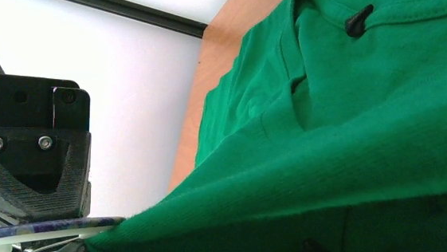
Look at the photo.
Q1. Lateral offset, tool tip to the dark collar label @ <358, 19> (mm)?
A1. 80 mm right.

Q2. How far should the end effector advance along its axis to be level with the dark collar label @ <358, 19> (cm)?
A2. Approximately 9.7 cm.

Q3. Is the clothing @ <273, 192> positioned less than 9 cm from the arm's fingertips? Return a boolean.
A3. True

